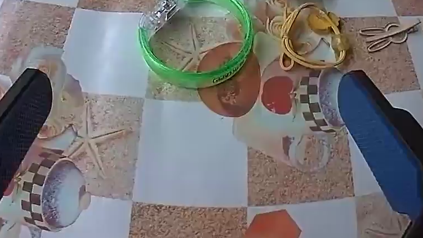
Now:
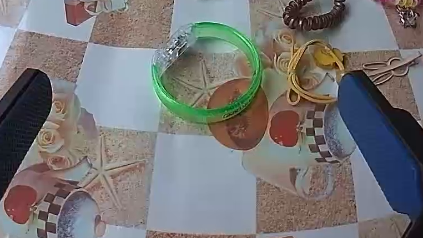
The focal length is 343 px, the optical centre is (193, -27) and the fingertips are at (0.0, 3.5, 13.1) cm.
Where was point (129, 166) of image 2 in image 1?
[115, 133]
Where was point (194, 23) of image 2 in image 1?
out of view
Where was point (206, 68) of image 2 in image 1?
[196, 32]
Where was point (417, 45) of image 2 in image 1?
[416, 12]
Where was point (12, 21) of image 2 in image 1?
out of view
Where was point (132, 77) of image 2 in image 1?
[120, 42]
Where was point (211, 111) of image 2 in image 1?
[200, 76]
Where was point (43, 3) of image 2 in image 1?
out of view
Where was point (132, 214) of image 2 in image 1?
[118, 185]
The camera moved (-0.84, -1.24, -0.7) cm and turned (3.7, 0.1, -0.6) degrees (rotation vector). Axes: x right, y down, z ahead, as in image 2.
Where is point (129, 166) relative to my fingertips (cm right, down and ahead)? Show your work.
Match in image 1: (115, 133)
Lens distortion: significant, but it mostly cancels in the depth
Corrected for the turn = (115, 133) rotated by (-3.7, -0.1, 0.6) degrees = (110, 160)
Shift in x = 110 - 129 = -19 px
Pixels from centre = 110 - 193 = -83 px
Depth = (focal length × move right - pixels from centre × move ahead) / shift = (343 × (-0.84) - (-83) × (-0.7)) / (-19) = (-288.12 - 58.1) / (-19) = -346.22 / (-19) = 18.2 cm
Right of the camera ≈ -3.9 cm
Down from the camera ≈ 11.7 cm
From the fingertips = (right, down, depth) - fingertips = (-3.9, 11.7, 18.2) - (0.0, 3.5, 13.1) = (-3.9, 8.2, 5.1) cm
Is that point where the fingertips would close? no
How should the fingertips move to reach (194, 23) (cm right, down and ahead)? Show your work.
Match in image 1: out of view, so can't triangulate
Estimated depth ≈ 25.2 cm
Right of the camera = (x - centre x) × depth / focal length = (194 - 193) × 25.2 / 343 = 0.1 cm
Down from the camera = (y - centre y) × depth / focal length = (23 - (-27)) × 25.2 / 343 = 3.7 cm
From the fingertips = (right, down, depth) - fingertips = (0.1, 3.7, 25.2) - (0.0, 3.5, 13.1) = (0.1, 0.2, 12.1) cm
Is that point where the fingertips would close? no
